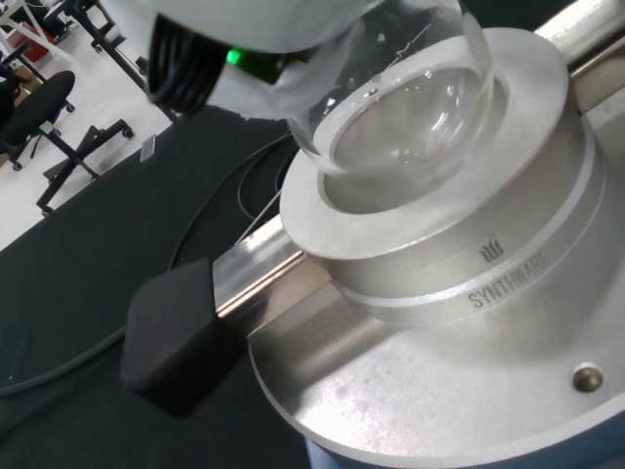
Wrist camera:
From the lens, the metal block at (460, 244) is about 0.125m away.
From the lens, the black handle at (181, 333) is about 0.158m away.
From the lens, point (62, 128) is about 3.995m away.
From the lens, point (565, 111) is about 0.125m away.
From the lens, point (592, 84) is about 0.139m away.
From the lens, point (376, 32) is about 0.122m away.
